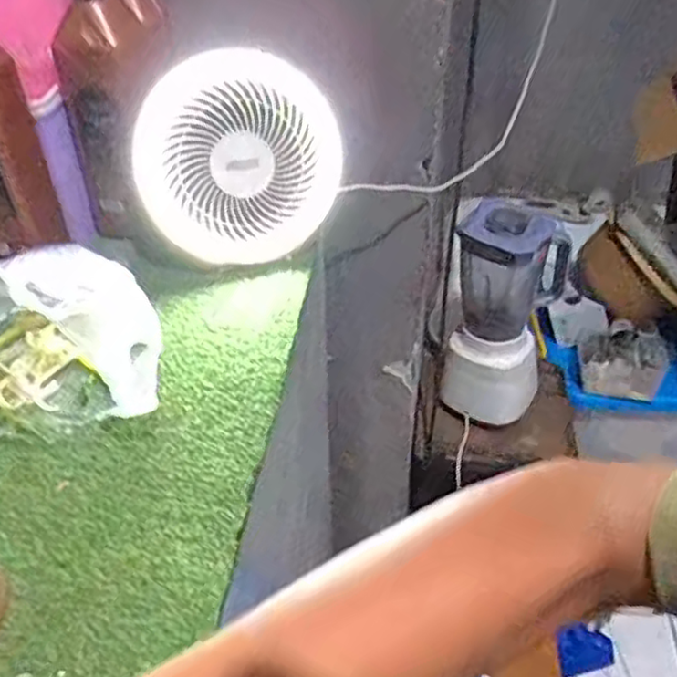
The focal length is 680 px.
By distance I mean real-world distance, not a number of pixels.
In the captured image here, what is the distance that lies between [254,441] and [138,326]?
12.9 centimetres

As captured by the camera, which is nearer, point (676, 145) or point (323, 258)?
point (323, 258)

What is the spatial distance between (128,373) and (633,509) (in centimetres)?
34.9

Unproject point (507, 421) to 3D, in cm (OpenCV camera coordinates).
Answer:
(30.8, 15.2, 124.6)

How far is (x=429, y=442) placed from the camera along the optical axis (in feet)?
4.008

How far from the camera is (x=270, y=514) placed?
45.52 inches

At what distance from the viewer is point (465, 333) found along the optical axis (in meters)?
1.156

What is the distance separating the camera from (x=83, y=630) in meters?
0.389

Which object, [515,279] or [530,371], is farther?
[530,371]

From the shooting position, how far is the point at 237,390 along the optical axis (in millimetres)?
549

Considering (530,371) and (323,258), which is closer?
(323,258)

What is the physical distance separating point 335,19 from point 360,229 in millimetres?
288

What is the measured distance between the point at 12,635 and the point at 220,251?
389 millimetres

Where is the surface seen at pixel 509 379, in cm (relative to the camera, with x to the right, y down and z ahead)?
(30.0, 7.1, 120.0)

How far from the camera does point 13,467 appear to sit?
19.44 inches

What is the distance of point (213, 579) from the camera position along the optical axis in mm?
414

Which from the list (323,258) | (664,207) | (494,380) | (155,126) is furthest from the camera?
(664,207)

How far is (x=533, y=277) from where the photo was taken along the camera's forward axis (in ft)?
3.504

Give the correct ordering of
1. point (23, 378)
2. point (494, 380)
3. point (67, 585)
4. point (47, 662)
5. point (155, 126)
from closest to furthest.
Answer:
point (47, 662) → point (67, 585) → point (23, 378) → point (155, 126) → point (494, 380)

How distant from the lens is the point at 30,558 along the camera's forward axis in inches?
16.82

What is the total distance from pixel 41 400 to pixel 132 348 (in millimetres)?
95

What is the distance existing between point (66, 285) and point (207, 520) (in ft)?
0.684

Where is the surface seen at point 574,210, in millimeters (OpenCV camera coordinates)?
(887, -482, 2573)
